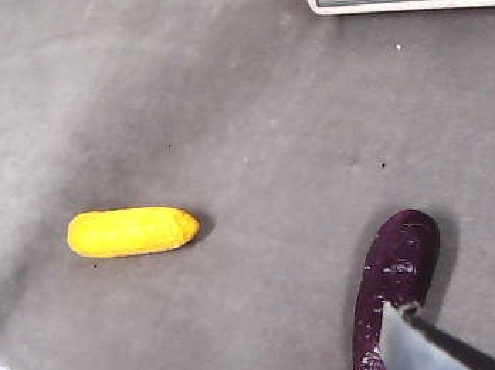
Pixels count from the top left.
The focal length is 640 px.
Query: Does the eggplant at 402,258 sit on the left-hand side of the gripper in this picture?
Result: no
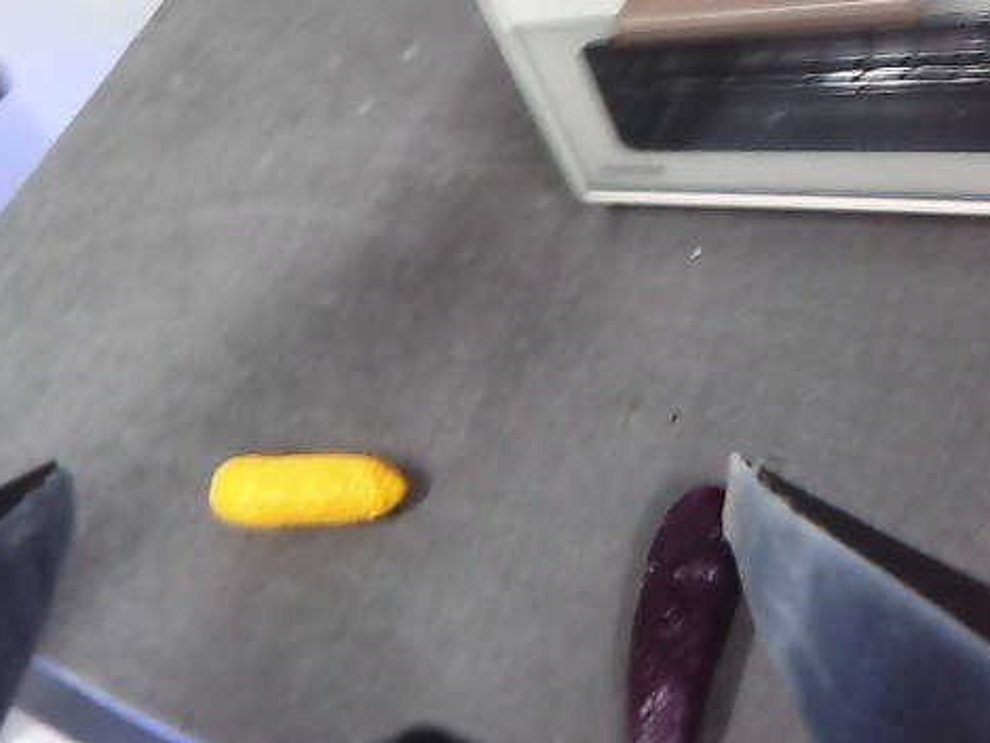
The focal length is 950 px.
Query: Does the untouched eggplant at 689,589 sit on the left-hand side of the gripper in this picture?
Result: no
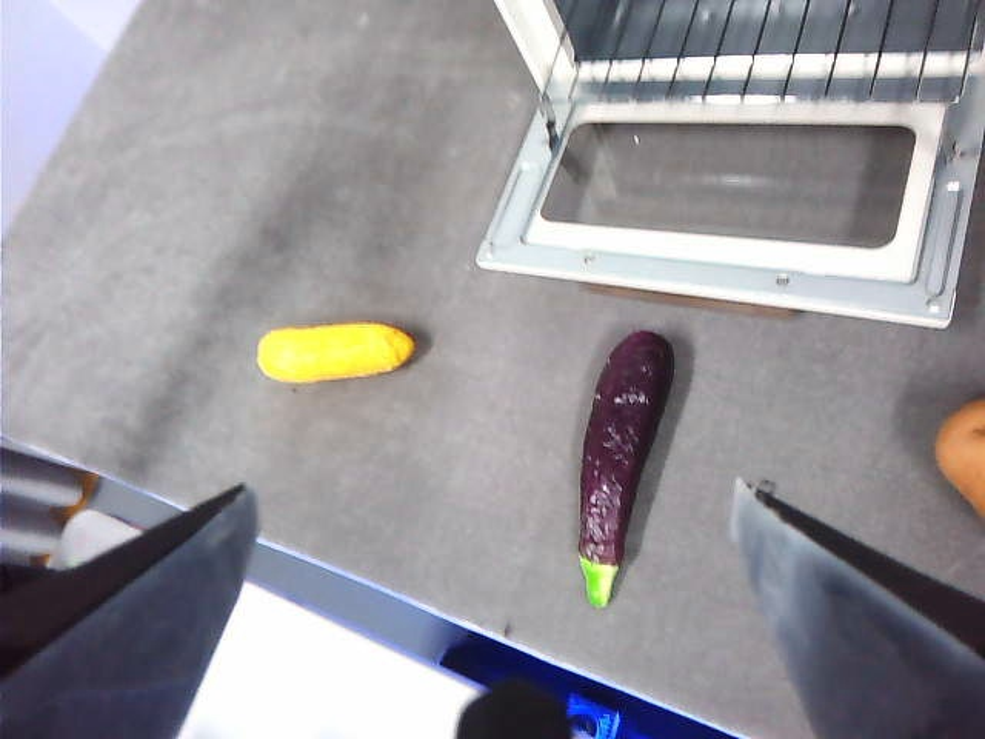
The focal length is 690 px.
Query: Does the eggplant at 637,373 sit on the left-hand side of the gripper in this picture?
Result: no
